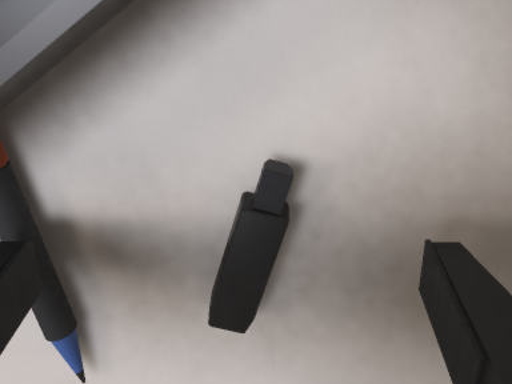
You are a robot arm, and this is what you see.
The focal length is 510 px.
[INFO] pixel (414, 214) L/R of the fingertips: right
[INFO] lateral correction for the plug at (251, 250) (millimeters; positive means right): +6
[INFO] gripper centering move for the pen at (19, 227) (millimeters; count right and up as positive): -57, +8
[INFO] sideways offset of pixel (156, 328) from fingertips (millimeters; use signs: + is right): -26
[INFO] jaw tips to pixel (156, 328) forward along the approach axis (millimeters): 13
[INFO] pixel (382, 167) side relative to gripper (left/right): right
